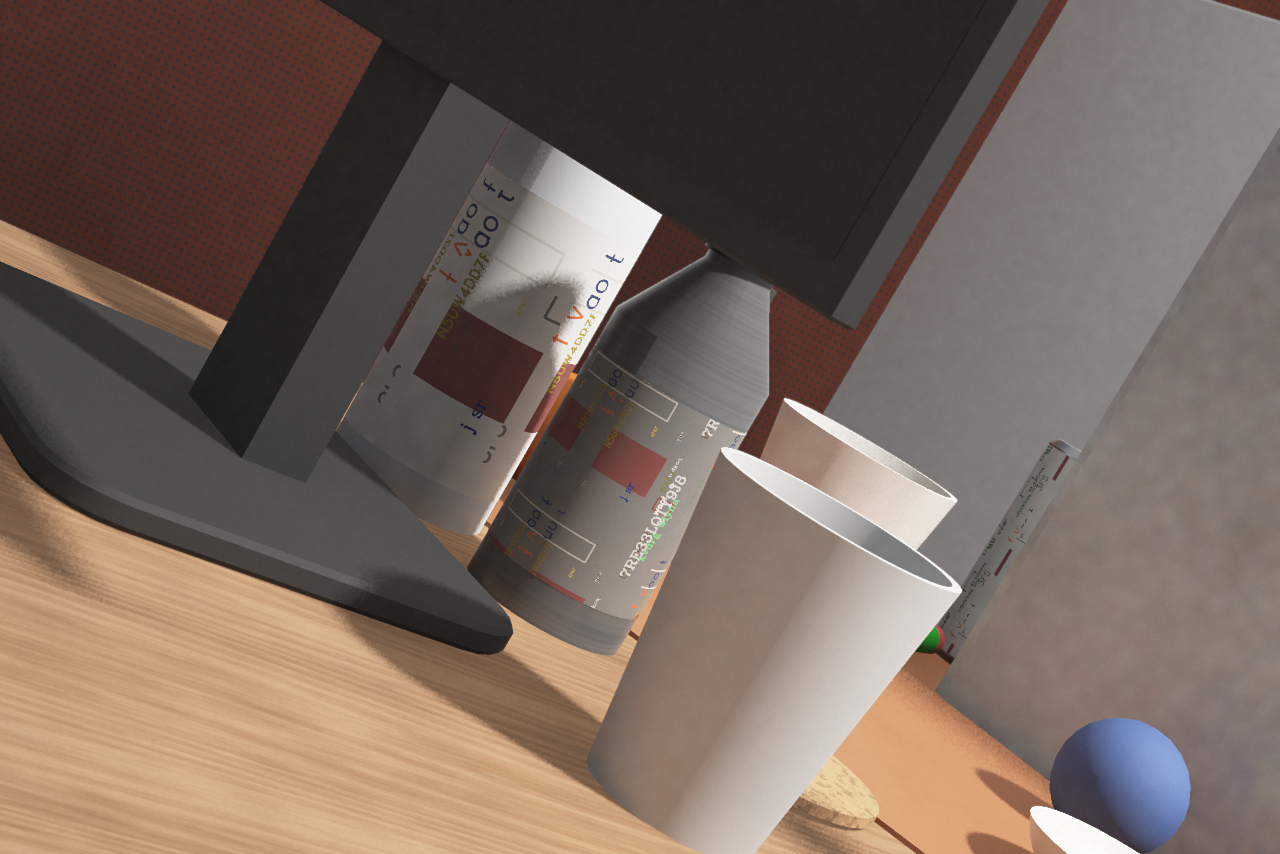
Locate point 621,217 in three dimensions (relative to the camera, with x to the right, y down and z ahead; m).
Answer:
(-0.007, -0.077, 0.753)

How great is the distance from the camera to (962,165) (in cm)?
400.1

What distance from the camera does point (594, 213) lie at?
748 millimetres

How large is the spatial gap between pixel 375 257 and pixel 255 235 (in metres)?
3.05

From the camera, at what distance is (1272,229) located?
0.95 meters

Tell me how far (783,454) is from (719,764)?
372 millimetres

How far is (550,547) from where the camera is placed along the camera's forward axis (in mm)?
703

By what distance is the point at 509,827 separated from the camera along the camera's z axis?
505 mm

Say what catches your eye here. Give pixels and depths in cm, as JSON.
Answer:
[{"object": "bottle", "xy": [630, 455], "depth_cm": 69.7}, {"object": "cup", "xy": [759, 656], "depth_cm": 55.3}]

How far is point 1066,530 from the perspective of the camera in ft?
3.22

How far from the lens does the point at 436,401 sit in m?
0.76

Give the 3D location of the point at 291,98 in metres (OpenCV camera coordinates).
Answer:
(-0.605, -0.571, 3.579)

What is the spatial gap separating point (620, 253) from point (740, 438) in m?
0.09

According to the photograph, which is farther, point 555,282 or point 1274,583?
point 1274,583

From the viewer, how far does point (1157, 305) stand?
206.3cm

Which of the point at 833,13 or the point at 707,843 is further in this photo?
the point at 707,843

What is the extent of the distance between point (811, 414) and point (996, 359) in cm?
127.4

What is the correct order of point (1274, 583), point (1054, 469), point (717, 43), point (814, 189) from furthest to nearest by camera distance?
point (1054, 469) → point (1274, 583) → point (717, 43) → point (814, 189)
